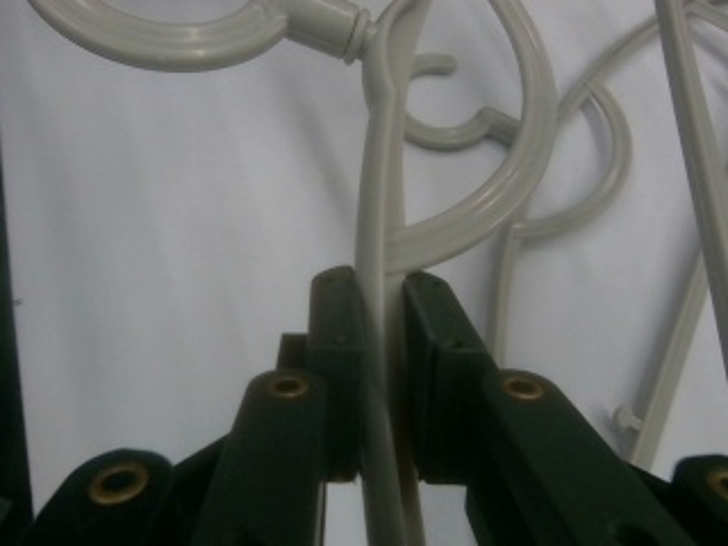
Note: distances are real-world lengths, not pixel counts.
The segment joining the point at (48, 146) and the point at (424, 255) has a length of 22.3 centimeters.
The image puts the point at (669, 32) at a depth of 30.4 centimeters.
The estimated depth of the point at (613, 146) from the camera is 27.1 centimeters.
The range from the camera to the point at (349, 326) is 7.8 centimeters.
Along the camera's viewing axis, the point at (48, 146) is 22.9 centimeters out.
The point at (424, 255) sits 9.1 centimeters from the camera.
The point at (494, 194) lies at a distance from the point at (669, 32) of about 28.8 centimeters.
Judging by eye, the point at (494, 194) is 9.7 centimeters from the camera.
